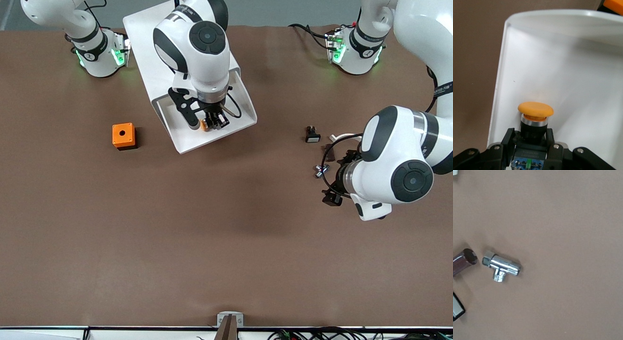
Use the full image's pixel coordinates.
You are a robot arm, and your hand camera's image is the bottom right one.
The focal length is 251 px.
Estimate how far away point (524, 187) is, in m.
0.351
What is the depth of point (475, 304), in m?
0.445
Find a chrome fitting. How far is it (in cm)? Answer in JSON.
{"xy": [500, 266], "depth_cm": 38.5}
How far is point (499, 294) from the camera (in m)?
0.423
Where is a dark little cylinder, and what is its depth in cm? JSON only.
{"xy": [457, 263], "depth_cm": 39.7}
